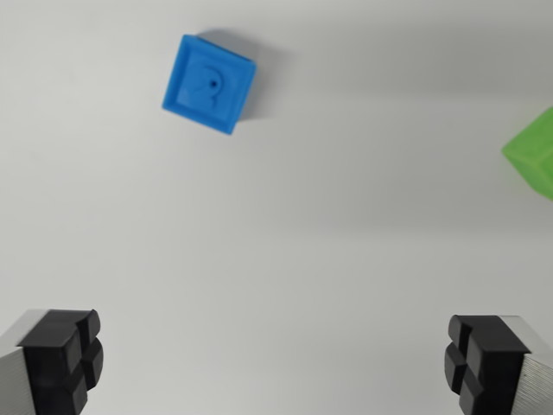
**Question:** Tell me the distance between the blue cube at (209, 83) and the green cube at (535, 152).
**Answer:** 25.8 centimetres

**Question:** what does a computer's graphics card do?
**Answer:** It handles the work of producing the images shown on the screen.

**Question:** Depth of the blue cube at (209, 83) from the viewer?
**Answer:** 31.5 centimetres

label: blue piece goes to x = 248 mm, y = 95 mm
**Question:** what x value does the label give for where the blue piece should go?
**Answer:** 248 mm

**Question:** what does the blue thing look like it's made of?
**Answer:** plastic, by the look of it

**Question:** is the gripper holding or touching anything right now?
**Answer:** no, nothing between the fingers

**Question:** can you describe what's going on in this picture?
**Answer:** Two gripper fingers with black pads reach in from the bottom corners over a plain pale surface. A blue, square, box-like piece sits near the top, and a bright green block is partly cut off at the right edge. Soft shadows fall across the surface.

